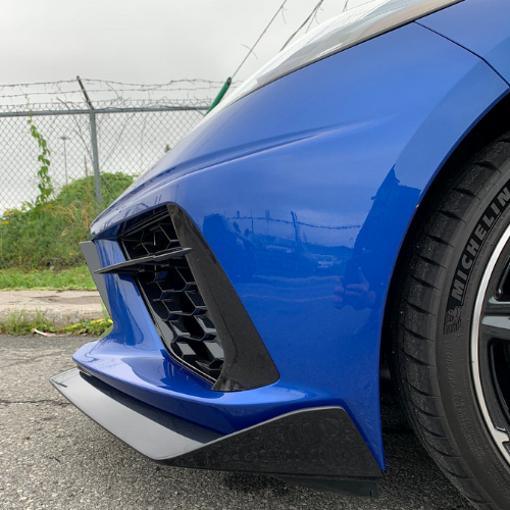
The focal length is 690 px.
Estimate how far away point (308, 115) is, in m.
1.261
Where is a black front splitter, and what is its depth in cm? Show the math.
Pixel: (244, 451)
Edge pixels: (51, 380), (378, 469)
Span in pixels = sqrt((378 - 51)^2 + (469 - 380)^2) = 339 px
Actual span ≈ 61.8 cm
Depth = focal length * actual span / span in pixels = 690 * 61.8 / 339 = 125.8 cm
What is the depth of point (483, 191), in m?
1.217
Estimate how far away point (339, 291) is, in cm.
120.8
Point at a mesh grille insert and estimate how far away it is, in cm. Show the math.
Pixel: (174, 296)
Edge pixels: (140, 218), (211, 379)
Span in pixels = sqrt((211 - 140)^2 + (379 - 218)^2) = 176 px
Actual span ≈ 37.7 cm
Depth = focal length * actual span / span in pixels = 690 * 37.7 / 176 = 147.8 cm
